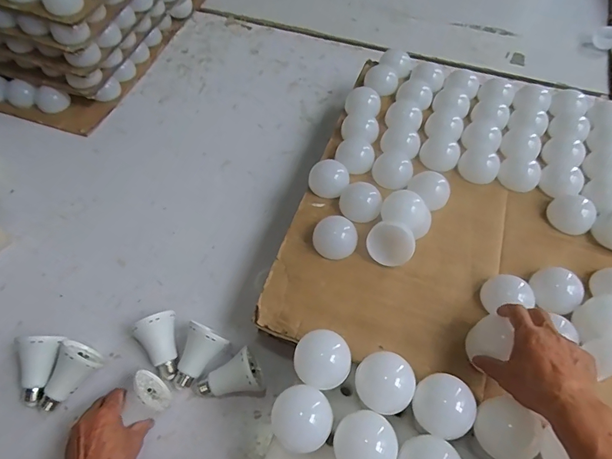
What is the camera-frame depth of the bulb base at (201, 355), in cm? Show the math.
Edges: (198, 323), (180, 389)
Real size across the line of sight ~ 9.7 cm
Apparent size = sqrt((198 - 180)**2 + (389 - 323)**2) = 68 px
Focal length ~ 400 px
Distance = focal length * real size / apparent size = 400 * 9.7 / 68 = 57.1 cm
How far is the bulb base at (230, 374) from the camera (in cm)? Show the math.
Edges: (199, 393), (251, 353)
Real size across the line of sight ~ 9.2 cm
Apparent size = sqrt((251 - 199)**2 + (393 - 353)**2) = 66 px
Distance = focal length * real size / apparent size = 400 * 9.2 / 66 = 55.8 cm
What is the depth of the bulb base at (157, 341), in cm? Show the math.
Edges: (163, 311), (168, 381)
Real size across the line of sight ~ 10.1 cm
Apparent size = sqrt((168 - 163)**2 + (381 - 311)**2) = 70 px
Distance = focal length * real size / apparent size = 400 * 10.1 / 70 = 57.7 cm
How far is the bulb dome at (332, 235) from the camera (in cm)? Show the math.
Edges: (312, 237), (357, 237)
Real size across the line of sight ~ 6.7 cm
Apparent size = 357 - 312 = 45 px
Distance = focal length * real size / apparent size = 400 * 6.7 / 45 = 59.6 cm
